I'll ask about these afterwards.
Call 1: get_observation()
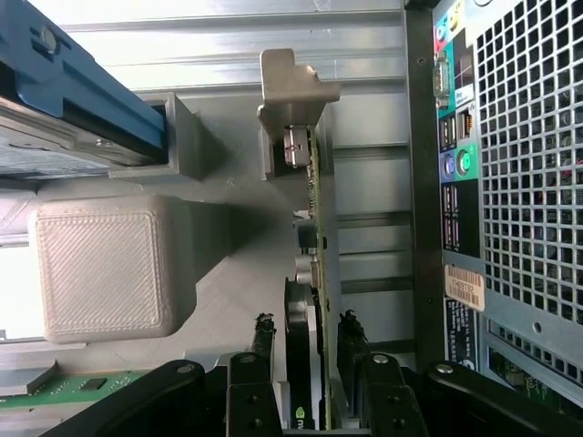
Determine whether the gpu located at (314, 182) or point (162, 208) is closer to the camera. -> Closer: point (162, 208)
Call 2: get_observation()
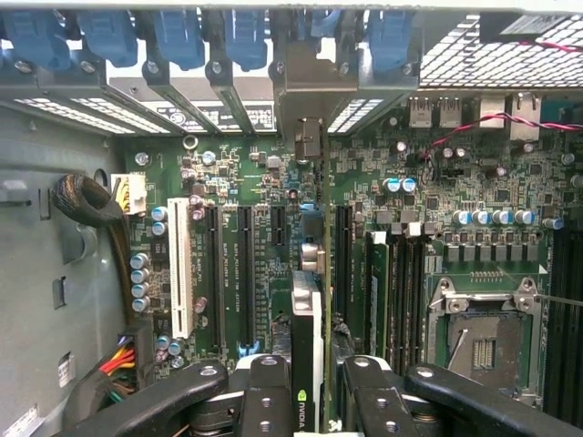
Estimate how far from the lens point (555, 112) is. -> 22.1 centimetres from the camera.
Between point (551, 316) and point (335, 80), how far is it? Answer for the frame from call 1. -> ~16.0 centimetres
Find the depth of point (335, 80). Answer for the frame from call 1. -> The depth is 21.2 centimetres.
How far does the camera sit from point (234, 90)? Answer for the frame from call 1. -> That's 21.1 centimetres.
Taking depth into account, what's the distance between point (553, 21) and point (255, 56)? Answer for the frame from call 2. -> roughly 7.7 centimetres
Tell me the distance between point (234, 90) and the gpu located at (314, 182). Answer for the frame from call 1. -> Around 10.8 centimetres, point to point.
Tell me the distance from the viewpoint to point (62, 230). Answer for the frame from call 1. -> The depth is 6.8 centimetres.
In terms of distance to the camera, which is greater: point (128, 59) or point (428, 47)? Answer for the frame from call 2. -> It's point (428, 47).
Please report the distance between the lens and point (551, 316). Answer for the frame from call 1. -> About 12.2 centimetres.
